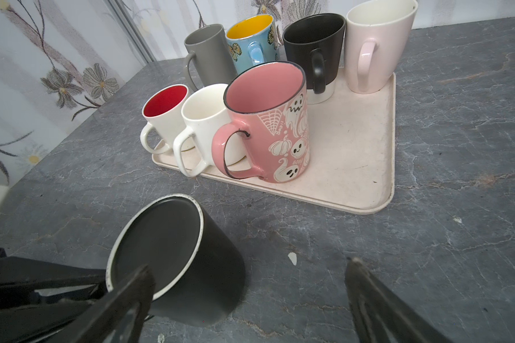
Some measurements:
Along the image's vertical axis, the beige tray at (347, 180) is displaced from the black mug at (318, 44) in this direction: down.
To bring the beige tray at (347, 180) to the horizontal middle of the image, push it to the left.
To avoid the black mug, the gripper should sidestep left.
